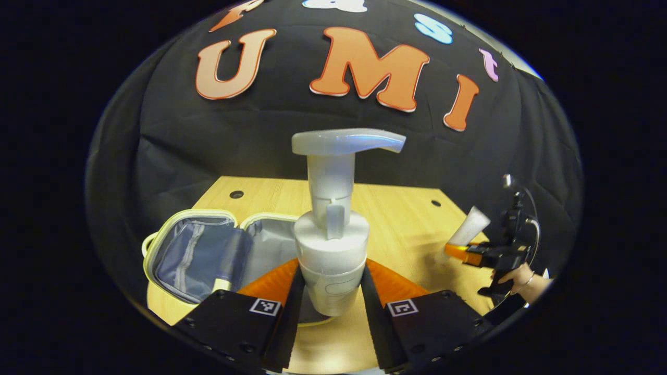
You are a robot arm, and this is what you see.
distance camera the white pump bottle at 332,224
That's 9.1 centimetres.
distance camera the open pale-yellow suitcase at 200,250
That's 28.6 centimetres.
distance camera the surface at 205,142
That's 51.8 centimetres.
